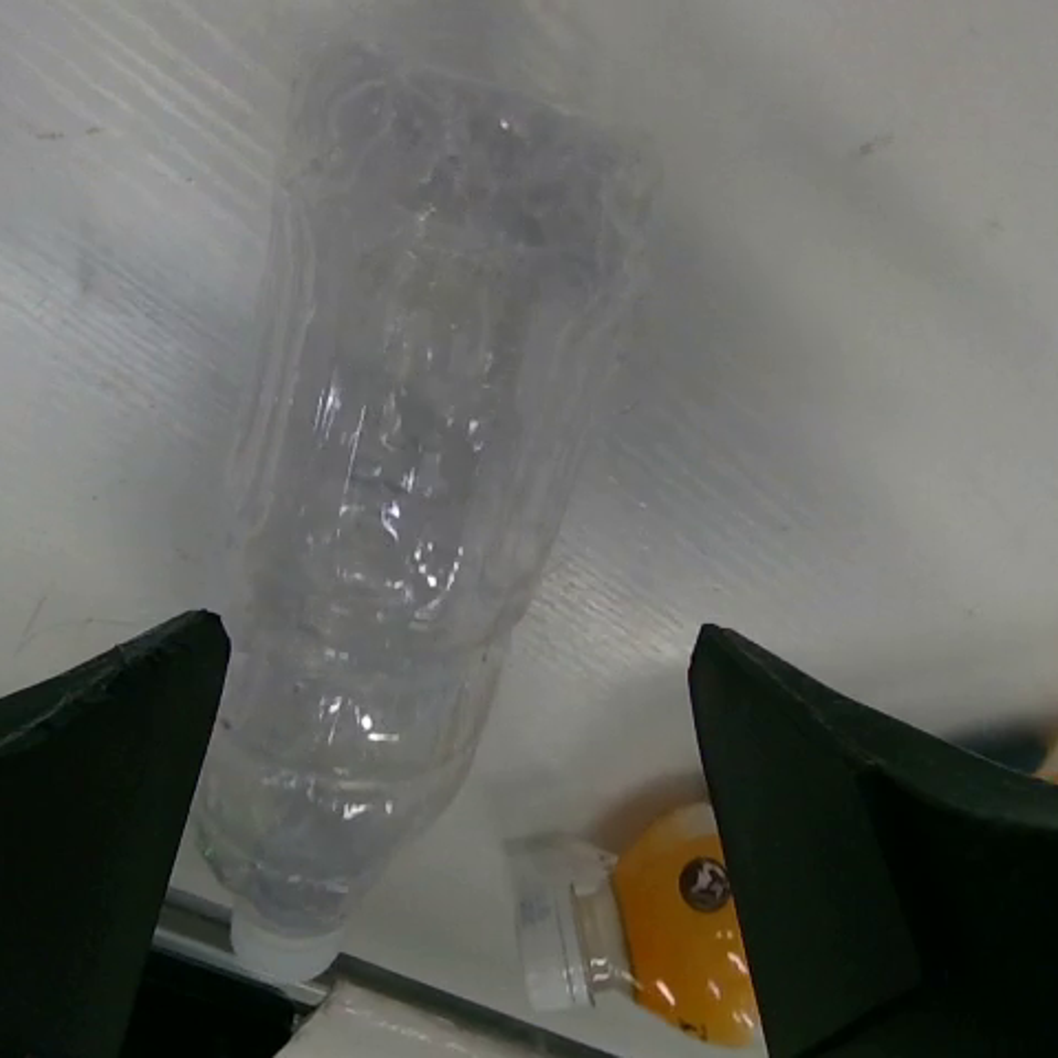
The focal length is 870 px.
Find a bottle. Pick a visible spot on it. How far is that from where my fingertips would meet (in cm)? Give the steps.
Where the fingertips would meet: pixel (453, 634), depth ≈ 14.9 cm
Bottle: pixel (452, 276), depth ≈ 17.6 cm
Ahead = object depth - fingertip depth = 17.6 - 14.9 = 2.7 cm
Right of the fingertips ≈ -0.1 cm
Down from the fingertips ≈ -7.0 cm
Total distance = √(ahead² + right² + down²) = √(2.7² + (-0.1)² + (-7.0)²) = 7.5 cm
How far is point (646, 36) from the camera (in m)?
0.16
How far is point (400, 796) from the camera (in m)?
0.23
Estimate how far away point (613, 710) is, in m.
0.24
